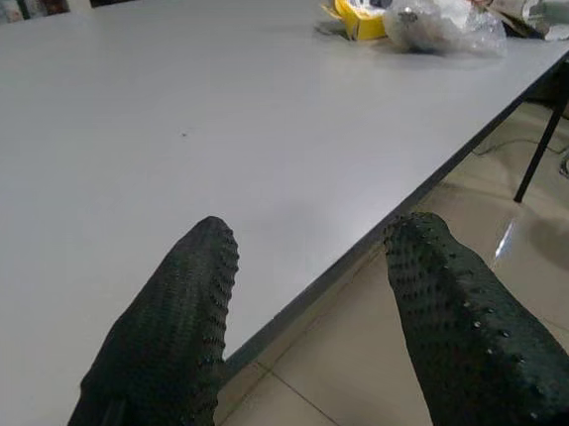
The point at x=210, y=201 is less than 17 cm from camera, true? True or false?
False

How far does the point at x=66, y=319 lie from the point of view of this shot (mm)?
The point at x=66, y=319 sits about 181 mm away.

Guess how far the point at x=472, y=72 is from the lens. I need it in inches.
The point at x=472, y=72 sits about 16.9 in away.

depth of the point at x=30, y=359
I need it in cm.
About 16.5 cm from the camera.

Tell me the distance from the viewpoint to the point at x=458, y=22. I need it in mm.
It's roughly 443 mm from the lens.

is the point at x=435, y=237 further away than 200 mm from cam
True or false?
False

